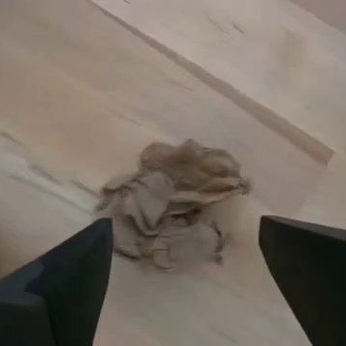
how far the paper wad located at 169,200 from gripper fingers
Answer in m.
0.036
